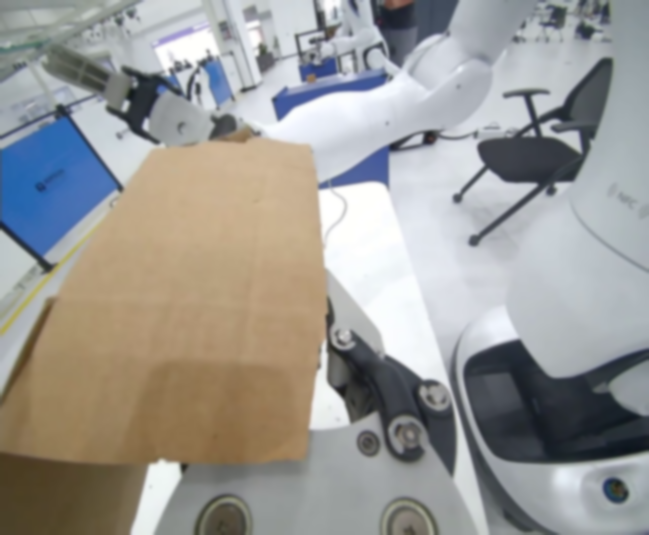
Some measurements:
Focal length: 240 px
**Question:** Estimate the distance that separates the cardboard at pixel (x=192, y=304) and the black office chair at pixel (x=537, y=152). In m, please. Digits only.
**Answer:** 1.646

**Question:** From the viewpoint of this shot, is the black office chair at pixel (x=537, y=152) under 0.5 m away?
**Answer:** no

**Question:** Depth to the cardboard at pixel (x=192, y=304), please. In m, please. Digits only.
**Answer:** 0.062

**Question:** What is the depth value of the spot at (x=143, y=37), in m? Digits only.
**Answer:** 5.003

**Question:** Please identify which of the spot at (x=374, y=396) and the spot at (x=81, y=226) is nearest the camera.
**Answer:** spot at (x=374, y=396)

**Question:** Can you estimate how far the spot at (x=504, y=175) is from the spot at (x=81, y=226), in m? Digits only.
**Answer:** 3.822

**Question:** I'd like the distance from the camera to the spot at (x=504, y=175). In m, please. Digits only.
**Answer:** 1.090

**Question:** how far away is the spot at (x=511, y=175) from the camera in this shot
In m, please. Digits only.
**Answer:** 1.075

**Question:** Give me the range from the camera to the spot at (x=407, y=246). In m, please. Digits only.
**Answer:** 1.457

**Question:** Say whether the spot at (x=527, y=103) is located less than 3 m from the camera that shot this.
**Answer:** yes

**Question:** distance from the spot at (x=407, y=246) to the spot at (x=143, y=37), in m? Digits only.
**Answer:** 7.774

